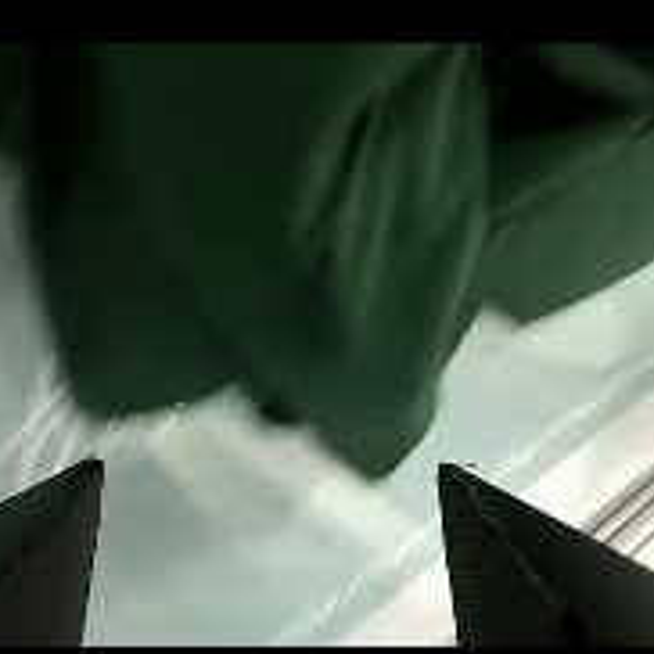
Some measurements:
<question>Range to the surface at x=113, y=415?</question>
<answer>About 20.2 centimeters.</answer>
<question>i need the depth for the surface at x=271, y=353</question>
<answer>About 22.4 centimeters.</answer>
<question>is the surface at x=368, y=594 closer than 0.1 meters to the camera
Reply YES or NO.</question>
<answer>NO.</answer>
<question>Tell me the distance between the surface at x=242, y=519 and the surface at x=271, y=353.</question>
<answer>About 5.2 centimeters.</answer>
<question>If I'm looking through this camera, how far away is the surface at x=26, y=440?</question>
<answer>About 18.9 centimeters.</answer>
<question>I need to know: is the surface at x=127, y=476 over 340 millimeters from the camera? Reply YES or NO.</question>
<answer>NO.</answer>
